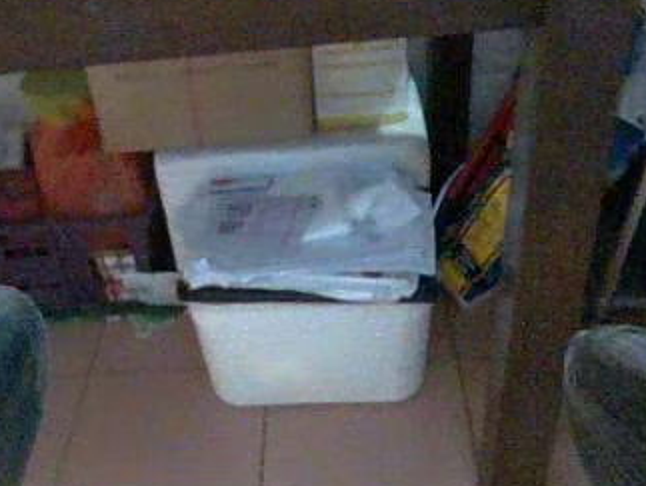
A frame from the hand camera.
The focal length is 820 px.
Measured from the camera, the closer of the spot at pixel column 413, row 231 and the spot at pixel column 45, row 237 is the spot at pixel column 413, row 231.
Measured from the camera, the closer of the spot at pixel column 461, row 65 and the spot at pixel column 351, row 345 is the spot at pixel column 351, row 345.
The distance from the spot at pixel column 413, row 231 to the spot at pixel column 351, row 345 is 16.6 cm.
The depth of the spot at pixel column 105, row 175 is 120.2 cm.
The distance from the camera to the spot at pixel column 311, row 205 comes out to 105.6 cm.
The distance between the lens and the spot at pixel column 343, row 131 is 116.9 cm.
